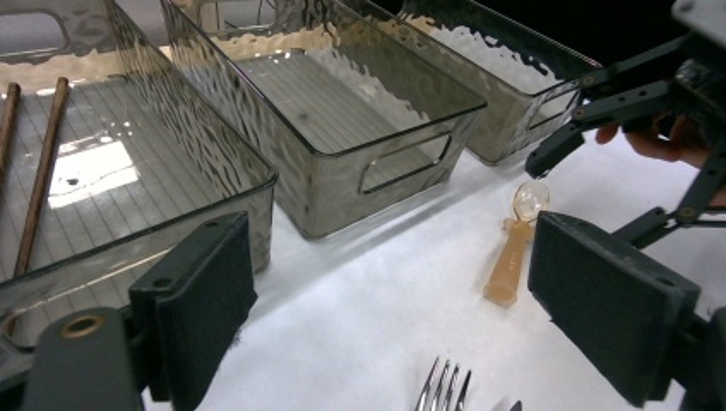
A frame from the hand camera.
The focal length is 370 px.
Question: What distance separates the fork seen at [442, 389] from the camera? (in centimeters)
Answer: Around 20.2 cm.

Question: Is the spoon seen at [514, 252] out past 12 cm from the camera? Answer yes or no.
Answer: yes

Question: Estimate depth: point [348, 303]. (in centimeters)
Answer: Estimated at 22.7 cm.

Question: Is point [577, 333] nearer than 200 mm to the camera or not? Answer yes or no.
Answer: yes

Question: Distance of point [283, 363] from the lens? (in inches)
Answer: Point [283, 363] sits about 7.7 in away.

